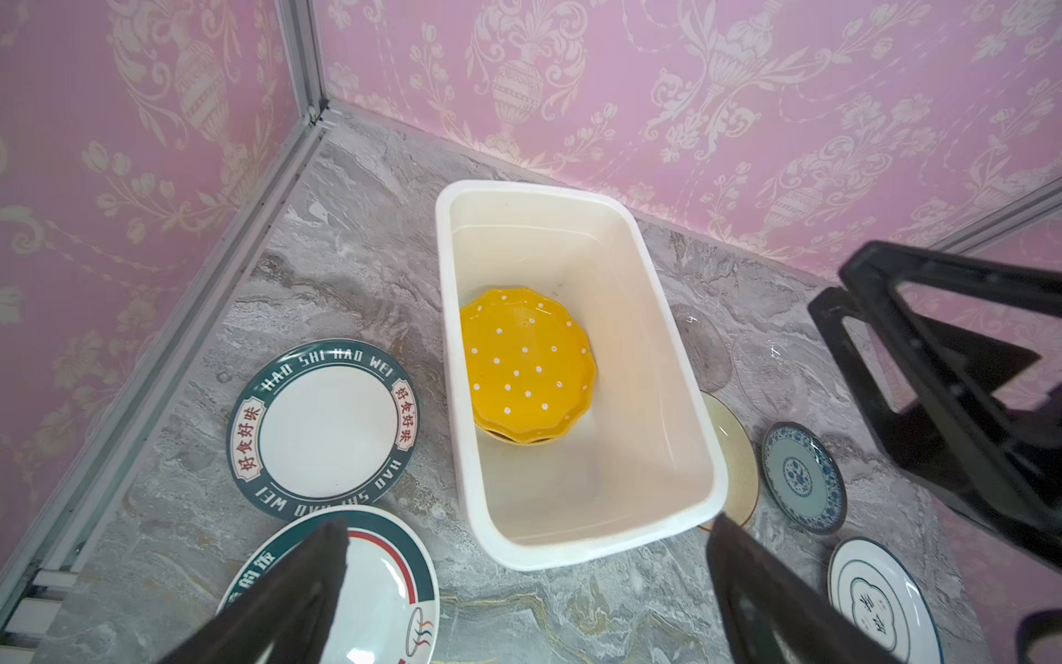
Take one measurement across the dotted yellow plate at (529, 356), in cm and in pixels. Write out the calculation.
Physical size ~ 19.3 cm
Endpoints: (520, 287), (541, 442)
Apparent size = sqrt((541 - 520)**2 + (442 - 287)**2) = 156 px
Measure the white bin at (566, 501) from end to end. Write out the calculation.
Physical size ~ 33.0 cm
Endpoints: (508, 182), (612, 552)
Apparent size = sqrt((612 - 508)**2 + (552 - 182)**2) = 384 px
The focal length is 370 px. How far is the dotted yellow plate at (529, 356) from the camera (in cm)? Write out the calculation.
Distance from the camera = focal length * physical size / apparent size = 370 * 19.3 / 156 = 45.8 cm
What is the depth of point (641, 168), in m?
0.69
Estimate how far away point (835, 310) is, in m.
0.18
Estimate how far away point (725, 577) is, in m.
0.09
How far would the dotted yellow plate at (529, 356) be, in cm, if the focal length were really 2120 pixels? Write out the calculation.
Distance from the camera = focal length * physical size / apparent size = 2120 * 19.3 / 156 = 262.3 cm
